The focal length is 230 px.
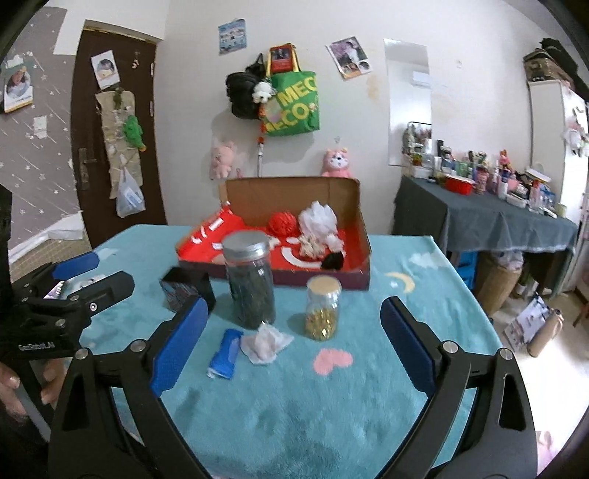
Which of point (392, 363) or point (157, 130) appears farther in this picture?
point (157, 130)

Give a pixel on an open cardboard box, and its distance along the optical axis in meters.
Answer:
(363, 228), 0.426 meters

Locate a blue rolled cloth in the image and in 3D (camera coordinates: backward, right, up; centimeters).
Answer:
[225,354], at (-23.5, -7.9, -14.1)

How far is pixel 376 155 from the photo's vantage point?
130.4 cm

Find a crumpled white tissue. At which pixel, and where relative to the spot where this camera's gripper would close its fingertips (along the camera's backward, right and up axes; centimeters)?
[265, 343], offset (-12.0, -3.3, -9.4)

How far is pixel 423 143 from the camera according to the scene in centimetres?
119.8

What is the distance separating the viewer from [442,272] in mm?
385

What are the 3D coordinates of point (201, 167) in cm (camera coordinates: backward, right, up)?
(-155.3, -68.1, 50.9)

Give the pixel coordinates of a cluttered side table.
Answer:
(490, 217)

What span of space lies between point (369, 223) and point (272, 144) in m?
0.837

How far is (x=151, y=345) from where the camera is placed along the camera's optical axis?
6.4cm

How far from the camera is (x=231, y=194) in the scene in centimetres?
61.2

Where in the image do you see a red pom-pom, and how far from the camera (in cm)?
[282, 223], 55.1 cm

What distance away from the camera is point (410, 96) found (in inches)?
43.13

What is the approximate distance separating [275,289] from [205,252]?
0.190 metres

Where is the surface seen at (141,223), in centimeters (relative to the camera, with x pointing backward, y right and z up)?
(-147.3, -116.5, 9.0)

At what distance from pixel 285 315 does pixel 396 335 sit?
249 millimetres

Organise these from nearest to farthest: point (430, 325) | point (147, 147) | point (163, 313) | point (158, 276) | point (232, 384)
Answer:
1. point (232, 384)
2. point (430, 325)
3. point (163, 313)
4. point (158, 276)
5. point (147, 147)

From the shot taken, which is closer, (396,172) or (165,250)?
(165,250)

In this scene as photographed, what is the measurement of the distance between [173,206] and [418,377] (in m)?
2.009

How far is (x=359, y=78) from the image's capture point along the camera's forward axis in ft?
3.671

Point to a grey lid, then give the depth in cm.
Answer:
(246, 244), 25.1 cm

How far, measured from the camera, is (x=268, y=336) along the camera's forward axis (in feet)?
0.840
